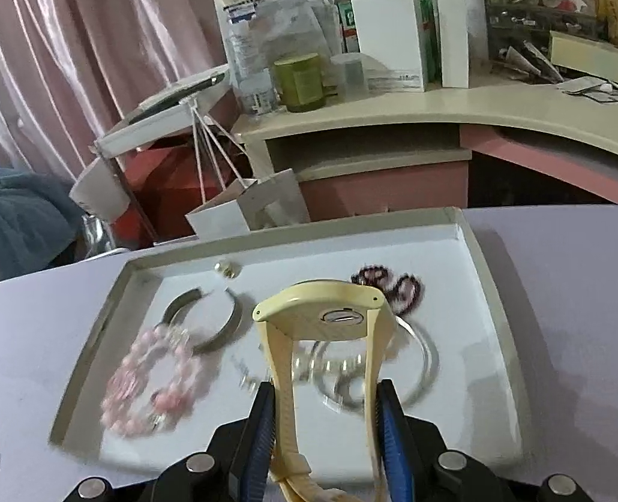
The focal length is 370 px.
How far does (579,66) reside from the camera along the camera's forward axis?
0.543 m

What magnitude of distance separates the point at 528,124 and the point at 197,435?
22.58 inches

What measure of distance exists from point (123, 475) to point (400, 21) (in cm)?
68.7

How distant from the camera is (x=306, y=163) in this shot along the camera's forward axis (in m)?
0.649

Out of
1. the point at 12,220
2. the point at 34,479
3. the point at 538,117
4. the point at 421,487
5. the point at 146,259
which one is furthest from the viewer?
the point at 12,220

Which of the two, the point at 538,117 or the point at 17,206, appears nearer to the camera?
the point at 538,117

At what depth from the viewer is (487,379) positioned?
183 mm

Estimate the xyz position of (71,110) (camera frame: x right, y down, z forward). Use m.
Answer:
(-0.685, -0.430, 0.860)

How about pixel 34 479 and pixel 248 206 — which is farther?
pixel 248 206

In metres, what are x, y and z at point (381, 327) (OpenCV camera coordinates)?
(0.023, 0.024, 0.115)

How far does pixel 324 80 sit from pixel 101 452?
0.627 m

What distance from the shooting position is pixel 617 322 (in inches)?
7.15

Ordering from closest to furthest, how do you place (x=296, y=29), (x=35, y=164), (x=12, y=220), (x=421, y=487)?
(x=421, y=487), (x=296, y=29), (x=12, y=220), (x=35, y=164)

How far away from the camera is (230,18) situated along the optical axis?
23.78 inches

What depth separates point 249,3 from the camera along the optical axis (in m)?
0.598

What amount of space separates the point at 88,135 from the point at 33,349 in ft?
2.756

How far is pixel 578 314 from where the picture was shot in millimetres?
197

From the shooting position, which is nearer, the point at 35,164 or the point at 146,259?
the point at 146,259

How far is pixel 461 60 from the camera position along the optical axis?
1.832 ft

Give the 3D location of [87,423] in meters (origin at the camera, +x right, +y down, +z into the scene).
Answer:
(-0.167, 0.121, 0.216)

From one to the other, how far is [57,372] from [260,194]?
0.417 metres

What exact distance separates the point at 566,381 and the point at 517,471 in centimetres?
6.4

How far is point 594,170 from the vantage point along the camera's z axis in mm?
430
